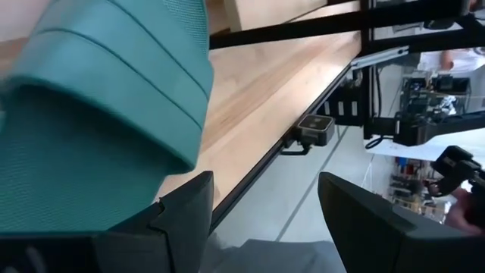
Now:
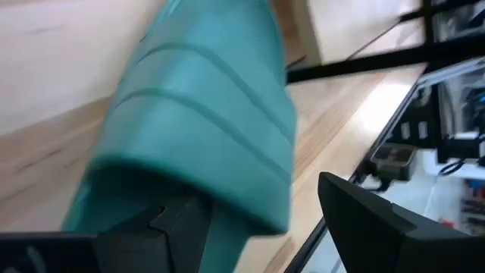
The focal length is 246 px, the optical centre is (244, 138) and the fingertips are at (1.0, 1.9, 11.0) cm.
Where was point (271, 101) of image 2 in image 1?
[185, 58]
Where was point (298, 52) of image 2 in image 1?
[224, 23]
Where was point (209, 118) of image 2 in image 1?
[119, 62]
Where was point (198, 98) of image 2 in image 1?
[106, 42]
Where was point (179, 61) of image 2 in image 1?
[92, 9]
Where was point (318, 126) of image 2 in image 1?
[248, 91]
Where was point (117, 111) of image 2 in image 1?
[31, 41]
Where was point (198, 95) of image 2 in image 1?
[105, 40]
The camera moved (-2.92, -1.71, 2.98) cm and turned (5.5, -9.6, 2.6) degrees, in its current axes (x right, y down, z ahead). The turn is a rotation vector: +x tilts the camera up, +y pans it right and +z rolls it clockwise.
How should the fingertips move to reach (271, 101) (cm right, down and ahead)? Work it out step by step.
Match in image 1: (185, 58)
Lens distortion: small
With the camera's turn undone = (185, 58) rotated by (-5.5, 9.6, -2.6) degrees = (225, 87)
Parallax in x = 225 - 271 = -46 px
Pixels from centre = 225 - 244 = -19 px
Depth = (focal length * move right - pixels from centre * move ahead) / parallax = (246 * (-2.92) - (-19) * 2.98) / (-46) = (-718.32 - (-56.62)) / (-46) = -661.7 / (-46) = 14.4 cm
Right of the camera = (x - centre x) * depth / focal length = (271 - 244) * 14.4 / 246 = 1.6 cm
Down from the camera = (y - centre y) * depth / focal length = (101 - 138) * 14.4 / 246 = -2.2 cm
From the fingertips = (right, down, depth) - fingertips = (1.6, -2.2, 14.4) - (1.0, 1.9, 11.0) = (0.6, -4.1, 3.4) cm
Would the fingertips close on that exact spot? no
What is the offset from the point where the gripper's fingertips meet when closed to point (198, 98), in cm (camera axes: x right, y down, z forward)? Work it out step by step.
Match in image 1: (106, 42)
Lens distortion: small
With the camera's turn undone = (106, 42) rotated by (-5.5, 9.6, -2.6) degrees = (156, 79)
Parallax in x = 156 - 198 = -42 px
Pixels from centre = 156 - 244 = -88 px
Depth = (focal length * move right - pixels from centre * move ahead) / parallax = (246 * (-2.92) - (-88) * 2.98) / (-42) = (-718.32 - (-262.24)) / (-42) = -456.08 / (-42) = 10.9 cm
Right of the camera = (x - centre x) * depth / focal length = (198 - 244) * 10.9 / 246 = -2.0 cm
Down from the camera = (y - centre y) * depth / focal length = (98 - 138) * 10.9 / 246 = -1.8 cm
From the fingertips = (right, down, depth) - fingertips = (-2.0, -1.8, 10.9) - (1.0, 1.9, 11.0) = (-3.0, -3.7, -0.1) cm
Would the fingertips close on that exact spot? no
